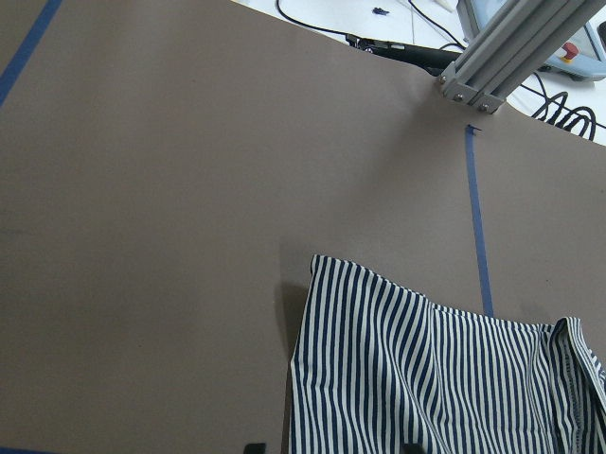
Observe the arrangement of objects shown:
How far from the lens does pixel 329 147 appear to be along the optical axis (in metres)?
0.39

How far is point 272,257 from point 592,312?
31.5cm

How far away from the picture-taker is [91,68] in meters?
0.34

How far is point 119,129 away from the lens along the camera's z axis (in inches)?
12.78

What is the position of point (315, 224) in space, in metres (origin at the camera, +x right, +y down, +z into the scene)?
(0.010, -0.004, 0.349)

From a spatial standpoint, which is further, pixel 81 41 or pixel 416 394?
pixel 81 41

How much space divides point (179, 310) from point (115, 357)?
46 mm

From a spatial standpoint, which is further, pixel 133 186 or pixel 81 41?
pixel 81 41

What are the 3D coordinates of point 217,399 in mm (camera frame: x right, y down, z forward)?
(-52, 103, 267)

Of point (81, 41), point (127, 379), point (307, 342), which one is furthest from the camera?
point (81, 41)

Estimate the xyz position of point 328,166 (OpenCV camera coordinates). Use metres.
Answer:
(0.021, -0.054, 0.379)

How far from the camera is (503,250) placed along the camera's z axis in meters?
0.41

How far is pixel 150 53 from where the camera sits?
1.200ft

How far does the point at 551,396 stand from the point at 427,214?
17.7cm

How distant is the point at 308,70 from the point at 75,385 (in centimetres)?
32.7

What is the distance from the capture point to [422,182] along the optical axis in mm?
411

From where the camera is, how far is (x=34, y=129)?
11.87 inches

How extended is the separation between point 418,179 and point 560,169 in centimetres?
20.4

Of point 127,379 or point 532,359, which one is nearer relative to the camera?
point 127,379

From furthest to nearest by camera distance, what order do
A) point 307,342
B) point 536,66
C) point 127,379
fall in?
1. point 536,66
2. point 307,342
3. point 127,379

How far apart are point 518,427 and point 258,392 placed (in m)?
0.20

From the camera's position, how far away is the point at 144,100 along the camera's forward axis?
343 mm

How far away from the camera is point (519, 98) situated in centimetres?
71.2
